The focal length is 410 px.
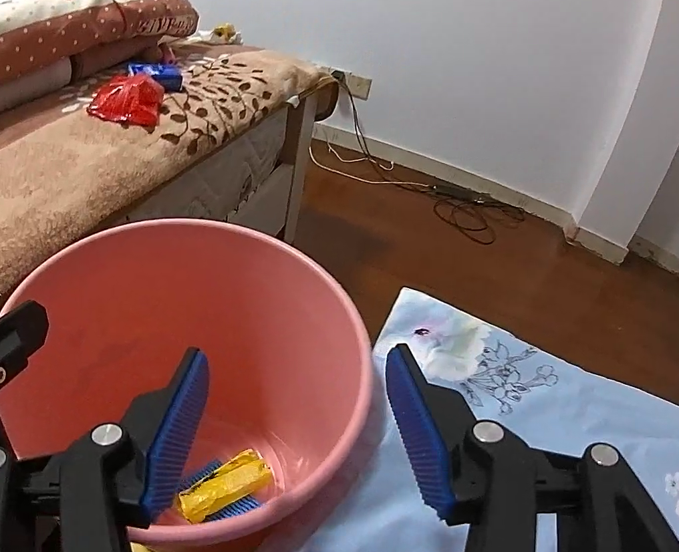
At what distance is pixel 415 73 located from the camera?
142.6 cm

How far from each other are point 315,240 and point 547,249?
897 millimetres

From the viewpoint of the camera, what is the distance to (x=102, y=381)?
29.5 cm

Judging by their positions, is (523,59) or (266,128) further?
(523,59)

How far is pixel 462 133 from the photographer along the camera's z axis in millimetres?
1515

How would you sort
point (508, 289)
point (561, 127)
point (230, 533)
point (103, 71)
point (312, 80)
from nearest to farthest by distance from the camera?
1. point (230, 533)
2. point (103, 71)
3. point (312, 80)
4. point (508, 289)
5. point (561, 127)

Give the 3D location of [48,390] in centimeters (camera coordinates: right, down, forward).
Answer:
(-19.3, 8.2, 21.9)

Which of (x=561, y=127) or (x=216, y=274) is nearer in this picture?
(x=216, y=274)

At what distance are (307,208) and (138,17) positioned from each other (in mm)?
863

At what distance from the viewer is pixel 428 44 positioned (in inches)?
52.82

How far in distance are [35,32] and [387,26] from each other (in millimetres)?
1311

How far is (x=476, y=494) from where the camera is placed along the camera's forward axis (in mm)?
69

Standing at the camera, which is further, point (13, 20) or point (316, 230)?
point (316, 230)

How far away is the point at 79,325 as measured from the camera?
0.256 m

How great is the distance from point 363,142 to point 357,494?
1588 mm

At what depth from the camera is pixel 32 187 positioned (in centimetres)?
30.0

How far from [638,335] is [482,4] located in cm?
130.9

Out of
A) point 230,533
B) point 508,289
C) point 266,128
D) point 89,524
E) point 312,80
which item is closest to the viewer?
point 89,524

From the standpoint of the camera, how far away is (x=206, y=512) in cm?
30.7

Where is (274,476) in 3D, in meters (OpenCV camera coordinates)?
(-0.058, 0.191, 0.355)

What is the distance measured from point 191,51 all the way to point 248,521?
81.7cm

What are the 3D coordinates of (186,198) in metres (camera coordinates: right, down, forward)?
(-0.196, -0.098, 0.496)

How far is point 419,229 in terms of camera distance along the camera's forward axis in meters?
1.344
